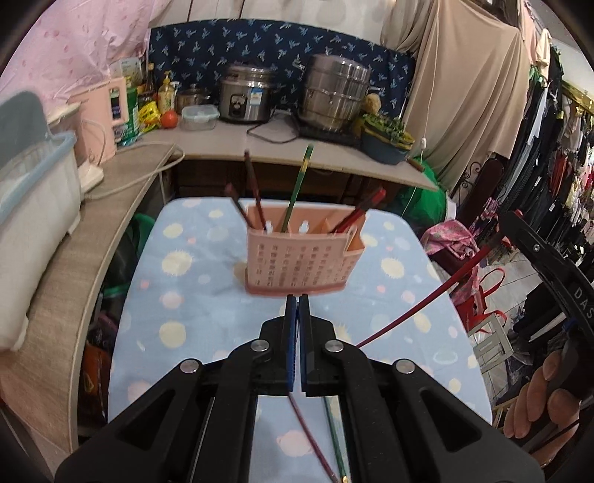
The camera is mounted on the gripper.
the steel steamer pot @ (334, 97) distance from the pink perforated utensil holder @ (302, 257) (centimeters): 73.2
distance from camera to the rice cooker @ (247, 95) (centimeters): 77.1
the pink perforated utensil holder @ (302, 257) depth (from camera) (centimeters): 32.7
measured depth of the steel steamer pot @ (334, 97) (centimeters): 75.5
